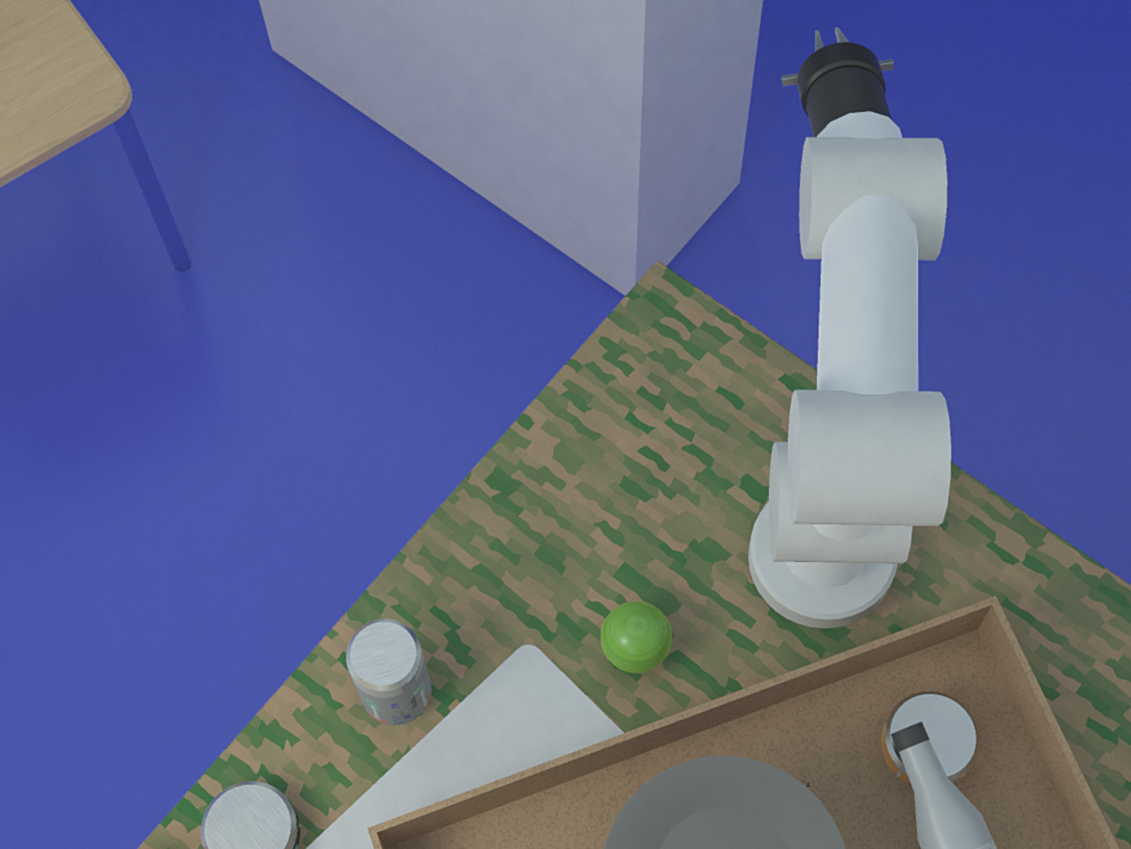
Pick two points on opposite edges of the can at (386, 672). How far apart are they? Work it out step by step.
True span ~ 6.4 cm
Edge pixels: (354, 684), (424, 660)
Span in the image = sqrt((424 - 354)**2 + (684 - 660)**2) = 74 px
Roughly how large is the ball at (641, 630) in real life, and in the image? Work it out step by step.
True span ~ 6.5 cm
Edge pixels: (611, 661), (661, 611)
Span in the image = sqrt((661 - 611)**2 + (661 - 611)**2) = 71 px
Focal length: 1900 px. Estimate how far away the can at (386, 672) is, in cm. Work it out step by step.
Distance = focal length * true span / span in the image = 1900 * 6.4 / 74 = 164.3 cm
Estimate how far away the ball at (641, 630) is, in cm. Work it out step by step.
Distance = focal length * true span / span in the image = 1900 * 6.5 / 71 = 173.9 cm
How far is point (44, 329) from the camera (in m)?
2.885
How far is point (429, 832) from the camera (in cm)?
172.1
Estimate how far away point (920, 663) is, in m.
1.778
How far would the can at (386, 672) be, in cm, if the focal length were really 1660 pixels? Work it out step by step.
Distance = focal length * true span / span in the image = 1660 * 6.4 / 74 = 143.6 cm
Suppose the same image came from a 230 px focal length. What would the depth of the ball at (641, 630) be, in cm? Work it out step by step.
Distance = focal length * true span / span in the image = 230 * 6.5 / 71 = 21.1 cm
